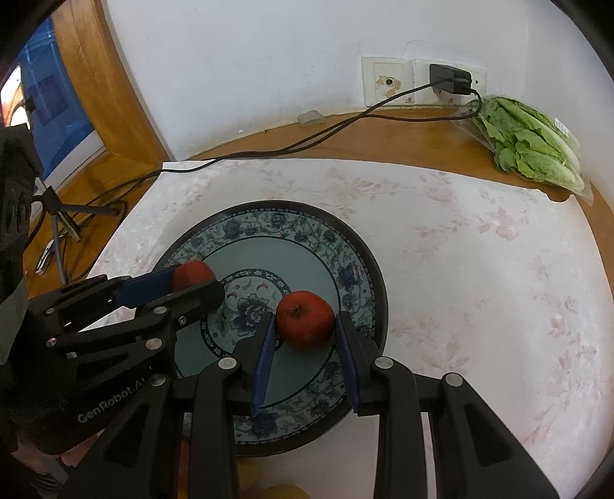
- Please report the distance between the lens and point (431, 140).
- 24.7 cm
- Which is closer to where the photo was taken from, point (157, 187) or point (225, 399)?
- Point (225, 399)
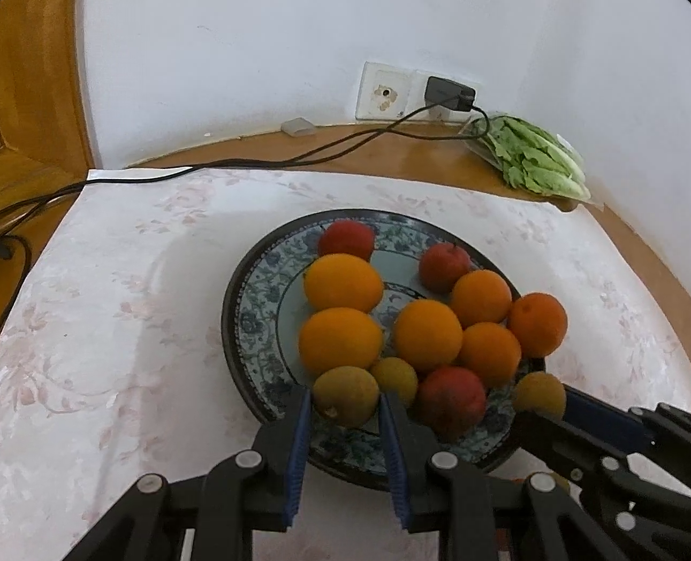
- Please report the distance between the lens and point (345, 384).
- 11.2 cm
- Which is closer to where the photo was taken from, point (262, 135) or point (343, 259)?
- Point (343, 259)
